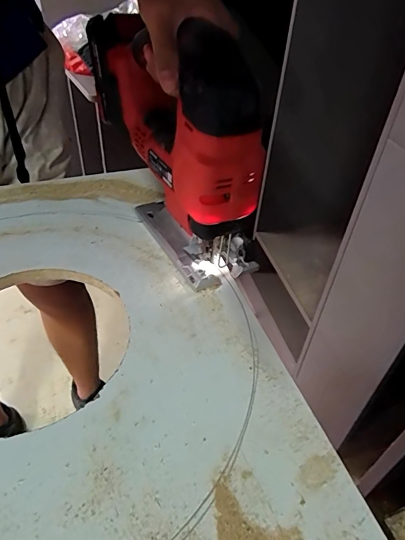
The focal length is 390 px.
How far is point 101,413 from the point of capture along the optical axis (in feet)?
0.929

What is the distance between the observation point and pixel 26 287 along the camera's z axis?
0.736 meters

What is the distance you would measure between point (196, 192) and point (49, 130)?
34.6 centimetres

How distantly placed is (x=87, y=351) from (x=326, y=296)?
0.576 metres

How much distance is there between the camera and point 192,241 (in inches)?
16.47

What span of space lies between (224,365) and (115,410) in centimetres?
9.2

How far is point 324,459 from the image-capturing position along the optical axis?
0.874ft

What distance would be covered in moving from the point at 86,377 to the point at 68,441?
2.402ft

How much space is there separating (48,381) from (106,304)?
0.307 metres

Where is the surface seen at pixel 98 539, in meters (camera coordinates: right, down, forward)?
(-0.060, 0.157, 0.226)

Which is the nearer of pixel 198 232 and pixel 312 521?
pixel 312 521

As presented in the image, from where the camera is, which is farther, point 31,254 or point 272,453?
point 31,254

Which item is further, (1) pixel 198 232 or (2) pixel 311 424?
(1) pixel 198 232

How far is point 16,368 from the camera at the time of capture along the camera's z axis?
1185mm

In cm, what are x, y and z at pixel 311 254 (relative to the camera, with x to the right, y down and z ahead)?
(34.3, -5.0, 121.3)

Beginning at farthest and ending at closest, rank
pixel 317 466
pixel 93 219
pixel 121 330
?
pixel 121 330
pixel 93 219
pixel 317 466

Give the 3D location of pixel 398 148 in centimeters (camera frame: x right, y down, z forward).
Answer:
(33.4, -20.7, 65.9)

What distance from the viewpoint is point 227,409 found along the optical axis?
291 millimetres

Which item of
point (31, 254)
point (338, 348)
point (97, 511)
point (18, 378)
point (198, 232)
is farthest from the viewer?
point (18, 378)

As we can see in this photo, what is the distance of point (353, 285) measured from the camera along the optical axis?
835mm

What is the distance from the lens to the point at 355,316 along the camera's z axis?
2.737 feet

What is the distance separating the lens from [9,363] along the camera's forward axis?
1190mm

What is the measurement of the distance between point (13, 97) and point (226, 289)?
15.28 inches
